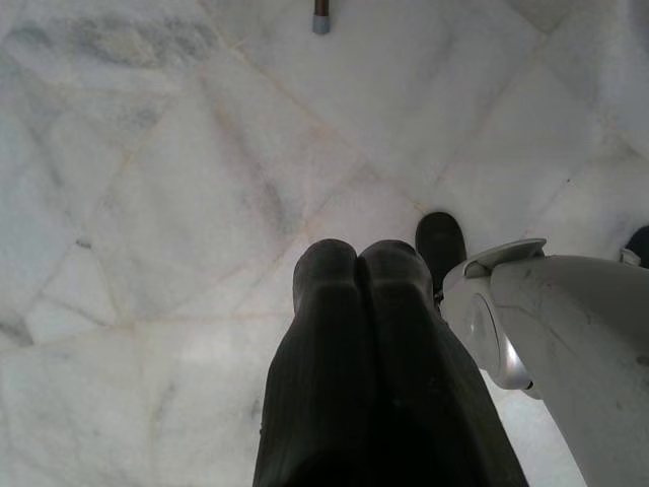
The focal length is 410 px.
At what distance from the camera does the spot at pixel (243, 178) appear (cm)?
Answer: Estimated at 64.9 centimeters.
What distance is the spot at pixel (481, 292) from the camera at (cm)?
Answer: I'd say 28.8 centimeters.
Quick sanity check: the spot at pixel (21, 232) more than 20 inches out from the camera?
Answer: Yes
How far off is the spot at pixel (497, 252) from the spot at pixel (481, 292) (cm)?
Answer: Close to 3.3 centimeters.
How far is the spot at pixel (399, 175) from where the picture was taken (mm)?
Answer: Around 612 millimeters.
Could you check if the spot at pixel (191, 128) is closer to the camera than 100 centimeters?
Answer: Yes
